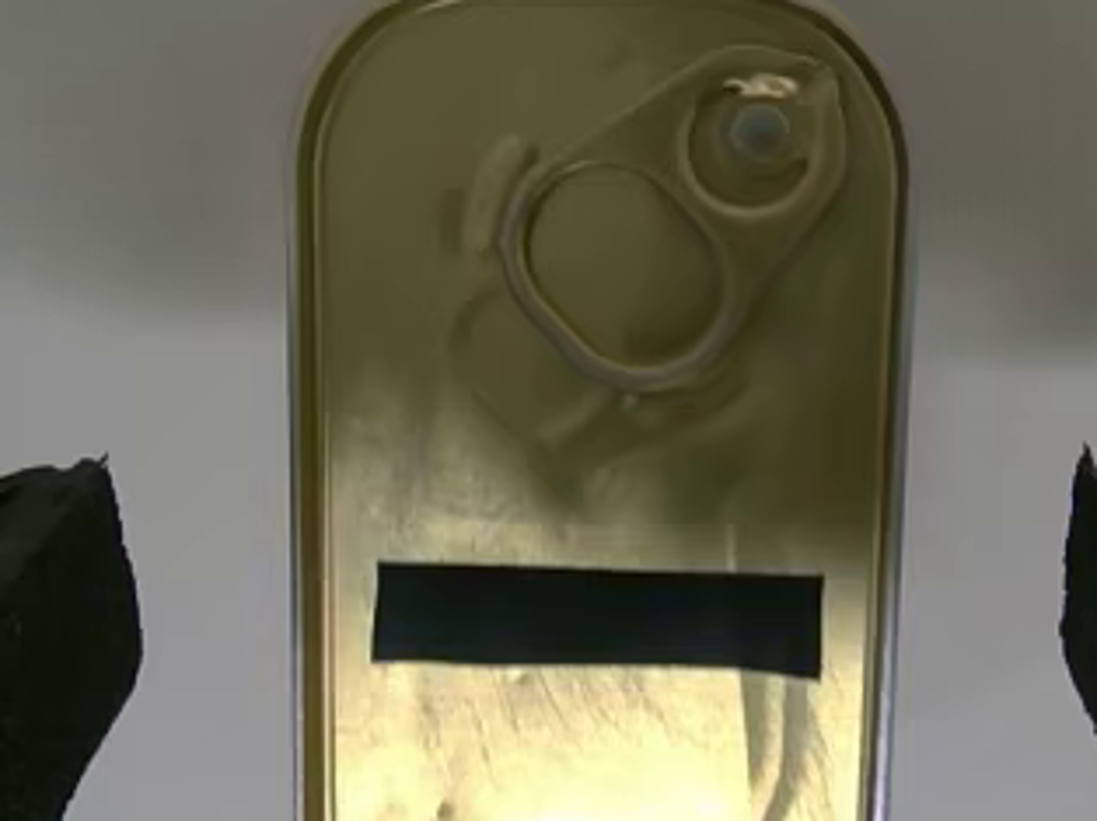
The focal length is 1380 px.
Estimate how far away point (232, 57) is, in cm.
17.1
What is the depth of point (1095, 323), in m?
0.167
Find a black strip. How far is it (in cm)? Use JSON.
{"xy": [441, 613], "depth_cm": 13.2}
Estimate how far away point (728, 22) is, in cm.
12.0
